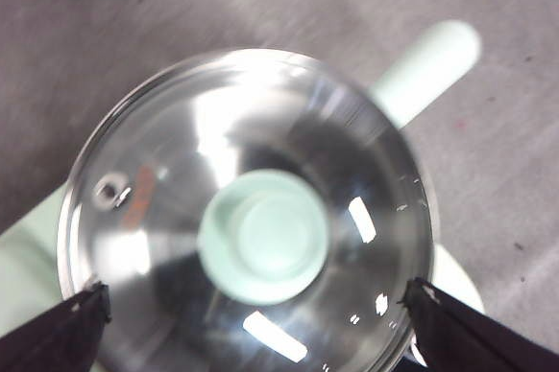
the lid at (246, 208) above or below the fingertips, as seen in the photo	Above.
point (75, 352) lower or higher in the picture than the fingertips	Lower.
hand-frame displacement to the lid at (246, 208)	Left: 0.5 cm / up: 1.5 cm / forward: 2.6 cm.
